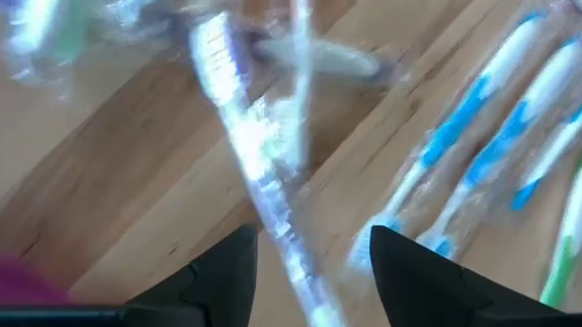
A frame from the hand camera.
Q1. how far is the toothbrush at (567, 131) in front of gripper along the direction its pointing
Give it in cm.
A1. 9.3 centimetres in the pointing direction.

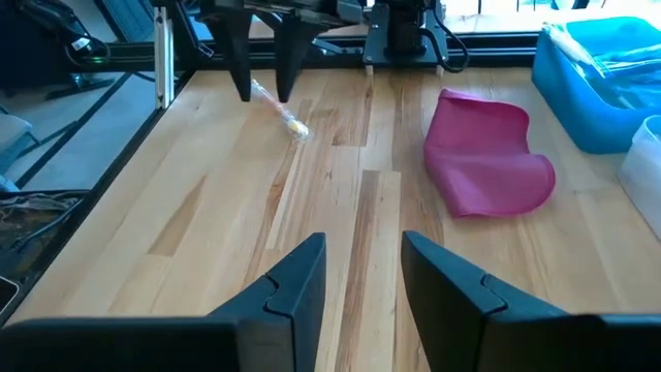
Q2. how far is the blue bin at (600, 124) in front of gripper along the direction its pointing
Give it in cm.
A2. 25.1 centimetres in the pointing direction.

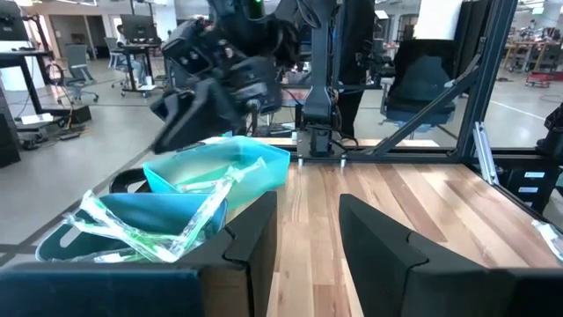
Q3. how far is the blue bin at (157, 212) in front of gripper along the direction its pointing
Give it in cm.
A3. 28.7 centimetres in the pointing direction.

